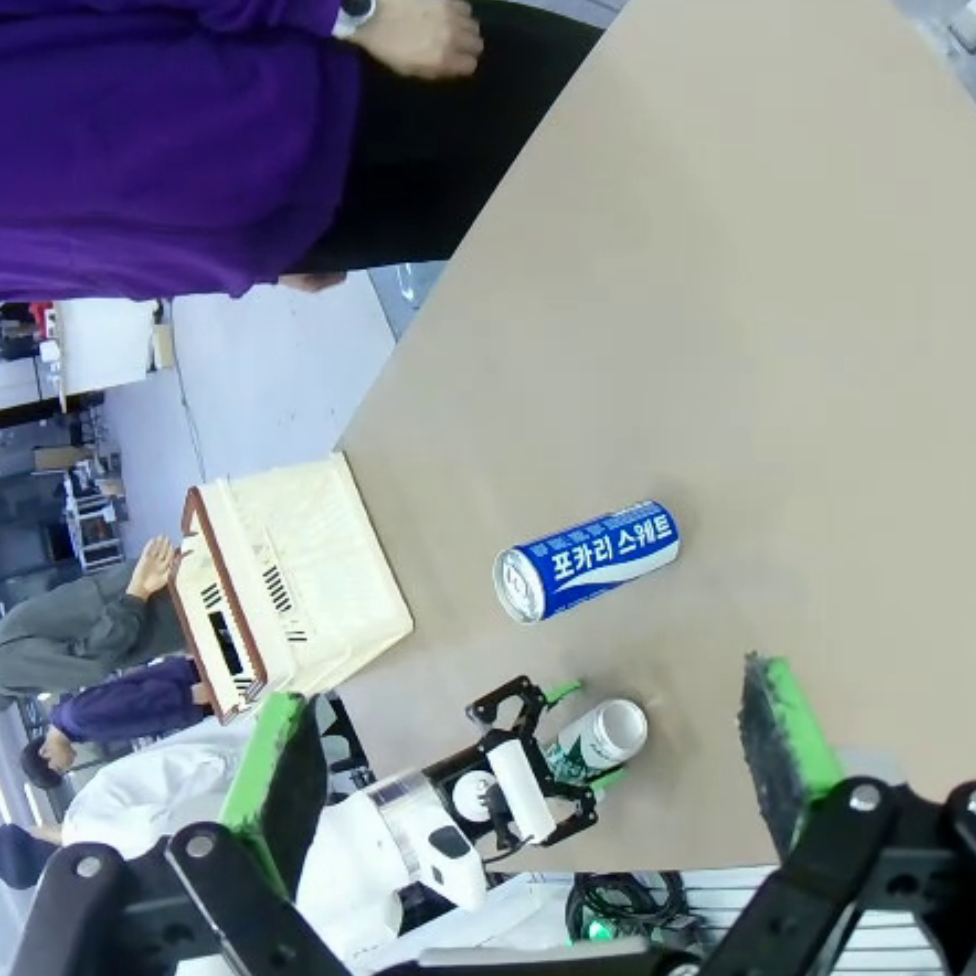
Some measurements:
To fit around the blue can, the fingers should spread 0.046 meters.
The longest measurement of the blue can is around 0.139 meters.
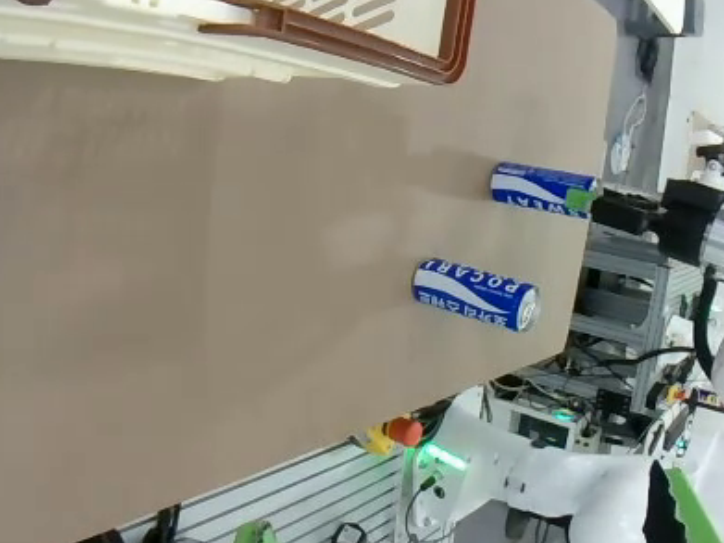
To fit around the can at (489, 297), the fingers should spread 0.050 meters.
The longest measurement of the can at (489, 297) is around 0.141 meters.
